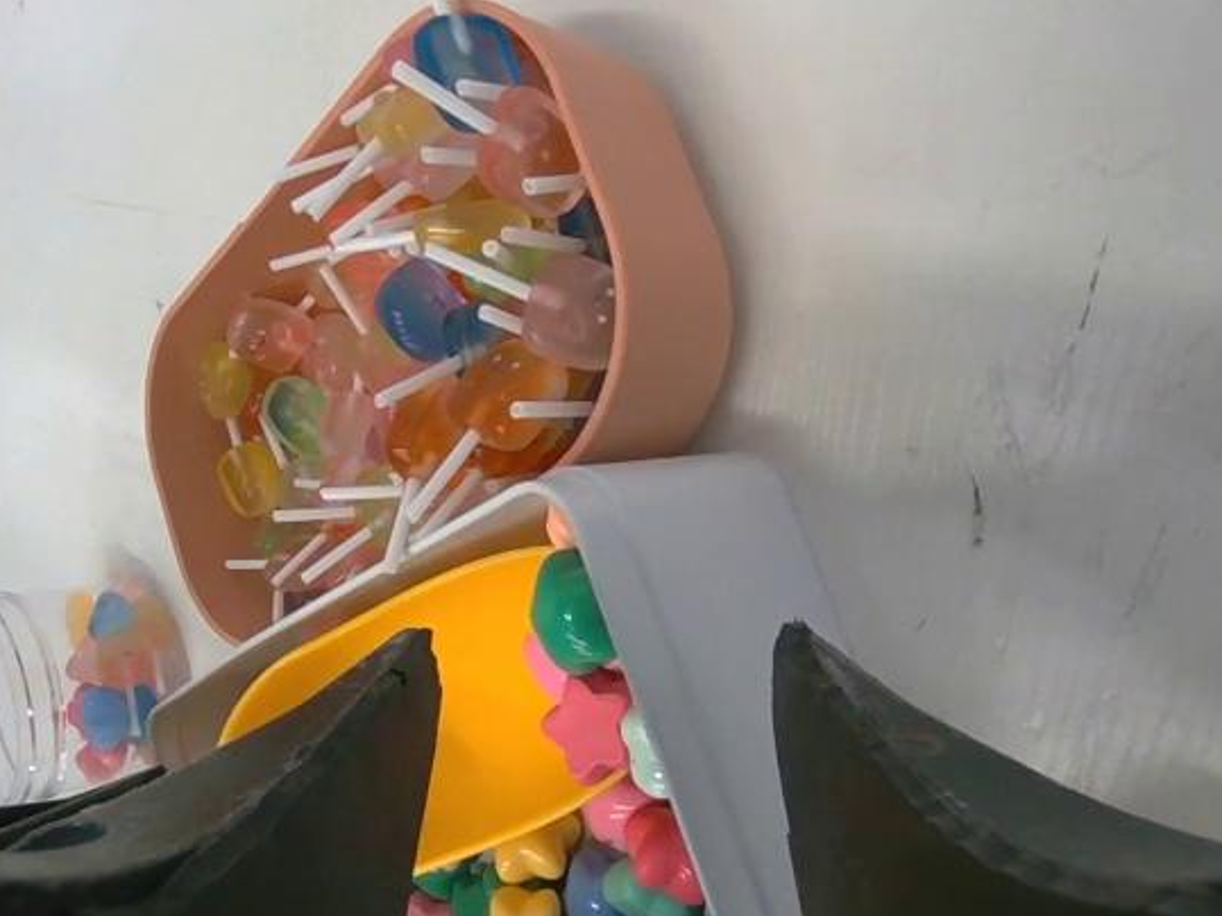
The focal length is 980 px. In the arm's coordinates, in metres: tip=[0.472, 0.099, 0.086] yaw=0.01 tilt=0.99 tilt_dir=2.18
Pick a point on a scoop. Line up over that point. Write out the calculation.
Scoop: at (506, 785)
Where the gripper would land: (790, 597)
Error right in the image ≈ -0.059 m
Error up in the image ≈ -0.047 m
Image right, in the arm's axes = (cos(yaw), sin(yaw)) = (cos(0.01), sin(0.01)) = (1.000, 0.010)
Image up, in the arm's axes = (-sin(yaw), cos(yaw)) = (-0.010, 1.000)
Move = error right × image right + error up × image up = -0.059 × (1.000, 0.010) + (-0.047) × (-0.010, 1.000) = (-0.059, -0.048) m
Goal = tip + move = (0.472, 0.099) + (-0.059, -0.048) = (0.413, 0.051) m
Distance to move = √((-0.059)² + (-0.048)²) = 0.076 m
Lined up before moving (within 0.02 m)? 0.076 ≥ 0.02, so no
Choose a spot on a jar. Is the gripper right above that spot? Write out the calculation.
Jar: at (66, 660)
Where the gripper would land: (790, 597)
Error right in the image ≈ -0.299 m
Error up in the image ≈ -0.056 m
Image right, in the arm's axes = (cos(yaw), sin(yaw)) = (cos(0.01), sin(0.01)) = (1.000, 0.010)
Image up, in the arm's axes = (-sin(yaw), cos(yaw)) = (-0.010, 1.000)
Move = error right × image right + error up × image up = -0.299 × (1.000, 0.010) + (-0.056) × (-0.010, 1.000) = (-0.298, -0.059) m
Goal = tip + move = (0.472, 0.099) + (-0.298, -0.059) = (0.174, 0.040) m
Distance to move = √((-0.298)² + (-0.059)²) = 0.304 m
Lined up (within 0.02 m)? 0.304 ≥ 0.02, so no
